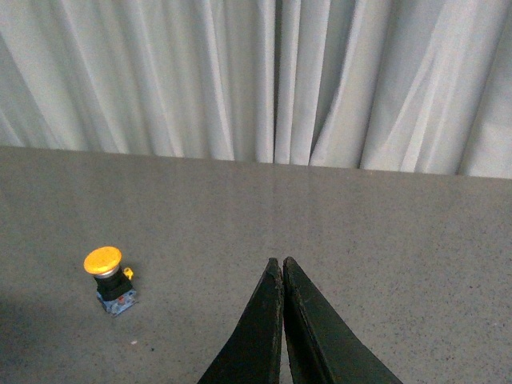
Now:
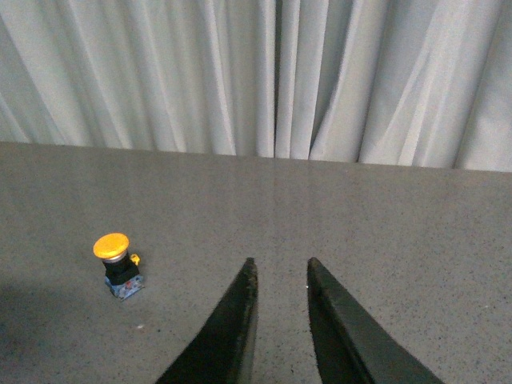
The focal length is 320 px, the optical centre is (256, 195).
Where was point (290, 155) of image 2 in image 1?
[289, 161]
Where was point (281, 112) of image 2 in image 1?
[280, 117]
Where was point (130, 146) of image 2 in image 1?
[127, 151]
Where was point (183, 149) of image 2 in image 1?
[180, 153]
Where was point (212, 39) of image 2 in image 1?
[210, 42]
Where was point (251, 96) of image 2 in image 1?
[250, 100]
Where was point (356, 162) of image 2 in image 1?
[358, 167]
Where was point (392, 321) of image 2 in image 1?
[397, 339]
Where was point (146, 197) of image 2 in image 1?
[142, 204]
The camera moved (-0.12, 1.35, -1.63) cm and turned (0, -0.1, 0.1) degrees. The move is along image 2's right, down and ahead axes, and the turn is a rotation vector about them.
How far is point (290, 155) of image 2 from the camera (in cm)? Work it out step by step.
In image 1: (289, 161)
Lens distortion: small
Without the rotation = (289, 161) rotated by (0, 0.1, -0.1) degrees = (290, 161)
Parallax in y = 161 - 155 = 6 px, too small to triangulate
Depth: about 68.9 cm
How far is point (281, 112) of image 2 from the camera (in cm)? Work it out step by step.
In image 1: (280, 117)
Lens distortion: small
Without the rotation = (280, 117) rotated by (0, 0.1, -0.1) degrees = (280, 117)
Parallax in y = 117 - 112 = 5 px, too small to triangulate
Depth: about 62.8 cm
